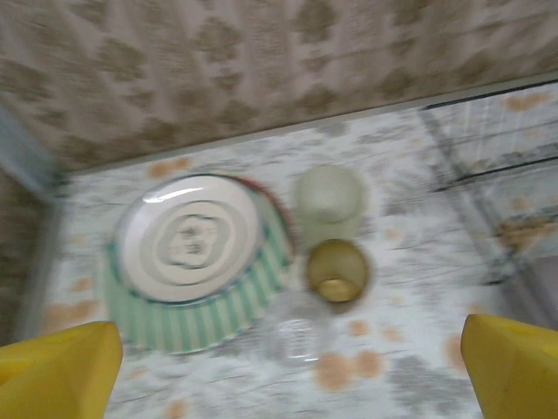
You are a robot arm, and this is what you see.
camera range to the green-white striped plate at pixel (x=254, y=305) = 15.8in
camera range to the surface at (x=430, y=406) = 13.6in
camera range to the amber cup at pixel (x=338, y=271) = 13.9in
camera range to the pale-green cup at pixel (x=329, y=195) = 14.6in
camera range to the surface at (x=483, y=248) = 17.1in
